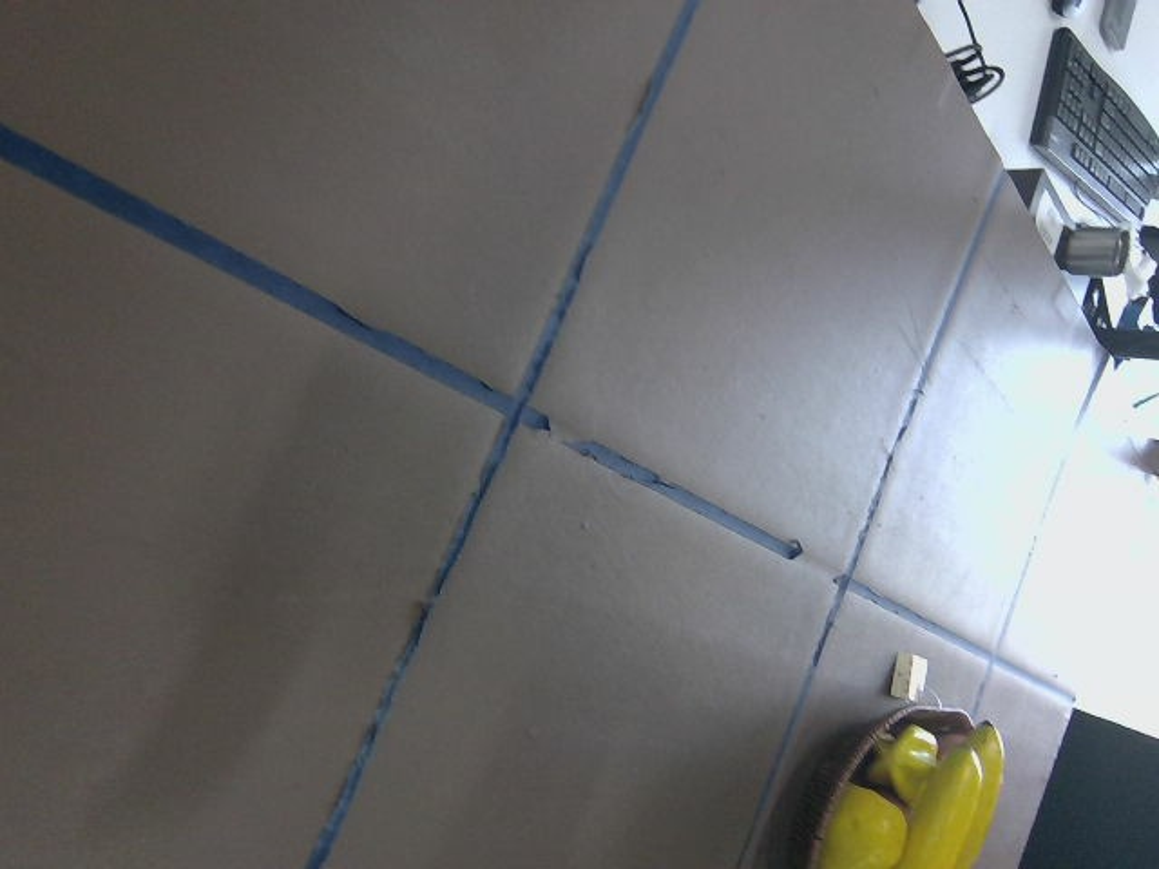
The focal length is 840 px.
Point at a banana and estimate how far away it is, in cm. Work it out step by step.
Position in the image: (938, 819)
Opposite edges: (916, 801), (971, 819)
Size in pixels = sqrt((971 - 916)**2 + (819 - 801)**2) = 58 px
True size ~ 4.6 cm
Depth = focal length * true size / size in pixels = 840 * 4.6 / 58 = 66.6 cm
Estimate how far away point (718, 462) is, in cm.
55.3
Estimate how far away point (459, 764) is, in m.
0.45
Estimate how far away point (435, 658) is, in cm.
42.6
